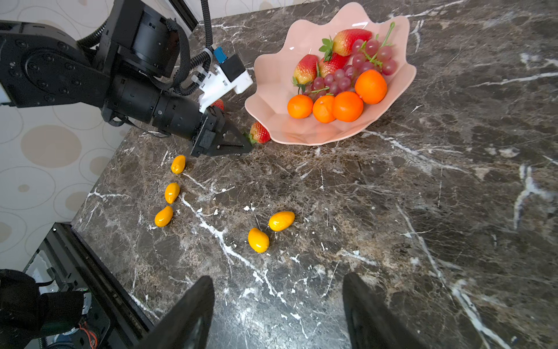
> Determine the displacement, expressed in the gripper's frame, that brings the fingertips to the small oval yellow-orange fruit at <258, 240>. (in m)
0.026 to the left, 0.121 down, 0.147 forward
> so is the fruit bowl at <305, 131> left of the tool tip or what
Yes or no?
no
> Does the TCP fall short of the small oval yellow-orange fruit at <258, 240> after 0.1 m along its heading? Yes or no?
yes
